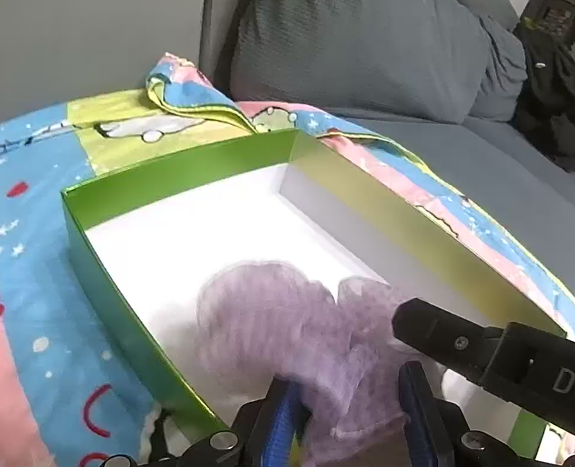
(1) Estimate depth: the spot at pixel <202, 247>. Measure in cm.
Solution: 27.3 centimetres, roughly.
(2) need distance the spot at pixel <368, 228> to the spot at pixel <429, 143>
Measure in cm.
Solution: My estimate is 43.0 centimetres.
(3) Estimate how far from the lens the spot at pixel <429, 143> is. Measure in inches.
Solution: 24.8 inches, roughly.
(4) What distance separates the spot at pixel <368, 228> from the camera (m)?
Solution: That's 0.286 metres.
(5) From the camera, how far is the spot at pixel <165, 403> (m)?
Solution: I'd say 0.162 metres.
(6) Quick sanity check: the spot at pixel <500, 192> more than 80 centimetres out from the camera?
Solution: No.
